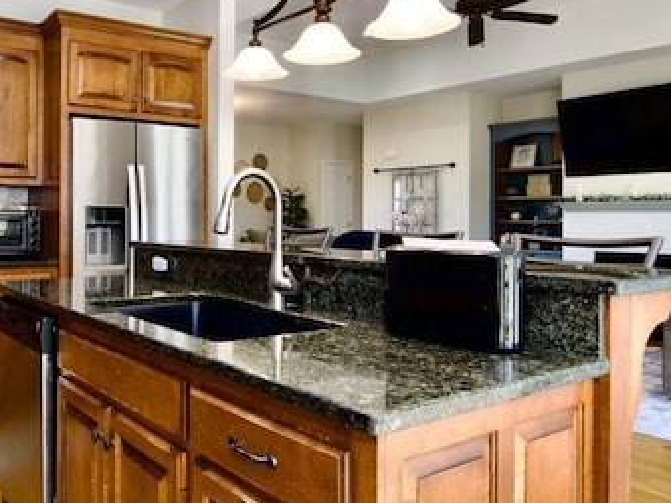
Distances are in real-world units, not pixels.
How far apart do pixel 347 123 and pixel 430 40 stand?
2785mm

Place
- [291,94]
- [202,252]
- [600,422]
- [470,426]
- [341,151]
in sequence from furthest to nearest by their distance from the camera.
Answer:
[341,151], [291,94], [202,252], [600,422], [470,426]

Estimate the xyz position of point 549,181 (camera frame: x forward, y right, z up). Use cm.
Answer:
(797, 238, 83)

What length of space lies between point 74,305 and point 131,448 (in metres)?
0.54

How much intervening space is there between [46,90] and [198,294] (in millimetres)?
2318

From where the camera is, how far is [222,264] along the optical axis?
2396 mm

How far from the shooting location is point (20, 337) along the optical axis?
6.73ft

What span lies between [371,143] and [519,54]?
247cm

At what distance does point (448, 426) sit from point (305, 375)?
25 cm

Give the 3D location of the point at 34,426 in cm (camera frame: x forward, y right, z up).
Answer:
(197, -96, -56)

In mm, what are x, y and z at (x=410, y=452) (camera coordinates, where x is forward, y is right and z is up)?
(1047, 107, -304)

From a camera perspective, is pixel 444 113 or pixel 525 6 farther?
pixel 444 113

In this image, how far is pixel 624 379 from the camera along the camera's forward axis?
4.81 ft

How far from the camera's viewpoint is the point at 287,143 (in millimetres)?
9894

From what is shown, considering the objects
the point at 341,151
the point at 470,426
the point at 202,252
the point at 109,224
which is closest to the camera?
the point at 470,426

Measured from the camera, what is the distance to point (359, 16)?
5878 millimetres

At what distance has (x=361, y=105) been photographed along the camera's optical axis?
8159mm

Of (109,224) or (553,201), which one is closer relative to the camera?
(109,224)

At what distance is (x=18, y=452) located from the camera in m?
2.12

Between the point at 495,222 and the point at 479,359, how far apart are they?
7.12m

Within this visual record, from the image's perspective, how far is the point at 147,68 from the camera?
405cm

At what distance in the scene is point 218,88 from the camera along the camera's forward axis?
172 inches

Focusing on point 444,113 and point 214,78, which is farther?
point 444,113
